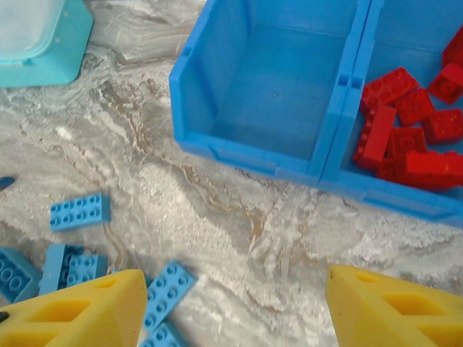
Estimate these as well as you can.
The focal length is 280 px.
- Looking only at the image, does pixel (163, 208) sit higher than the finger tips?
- Yes.
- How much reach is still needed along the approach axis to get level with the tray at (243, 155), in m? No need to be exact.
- Approx. 0.19 meters.
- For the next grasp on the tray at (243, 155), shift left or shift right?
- Right.
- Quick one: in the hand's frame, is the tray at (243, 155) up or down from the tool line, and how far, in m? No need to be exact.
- Down by 0.03 meters.
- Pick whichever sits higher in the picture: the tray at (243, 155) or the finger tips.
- The tray at (243, 155).
